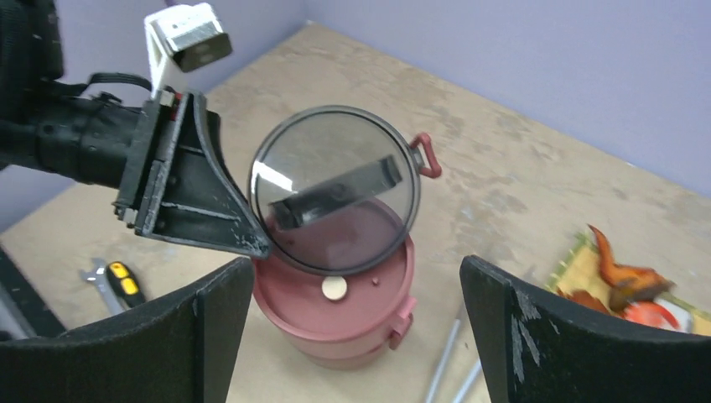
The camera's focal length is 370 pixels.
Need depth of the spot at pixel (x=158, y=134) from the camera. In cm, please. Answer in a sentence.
I'd say 24 centimeters.
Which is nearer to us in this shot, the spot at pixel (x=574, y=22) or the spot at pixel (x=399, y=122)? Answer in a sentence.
The spot at pixel (x=574, y=22) is closest.
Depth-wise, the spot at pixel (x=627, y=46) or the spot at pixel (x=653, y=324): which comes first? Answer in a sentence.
The spot at pixel (x=653, y=324) sits closer.
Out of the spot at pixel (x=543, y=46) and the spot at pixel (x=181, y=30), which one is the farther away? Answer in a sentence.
That's the spot at pixel (x=543, y=46).
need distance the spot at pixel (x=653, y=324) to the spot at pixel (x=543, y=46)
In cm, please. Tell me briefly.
About 40 centimeters, straight-line.
